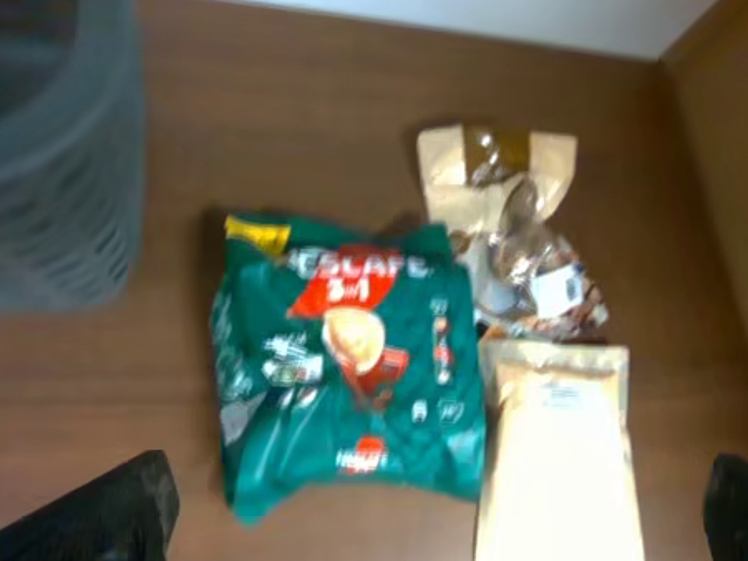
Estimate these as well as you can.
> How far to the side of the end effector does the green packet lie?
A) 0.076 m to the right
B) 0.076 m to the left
B
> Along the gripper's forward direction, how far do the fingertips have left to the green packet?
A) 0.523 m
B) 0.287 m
B
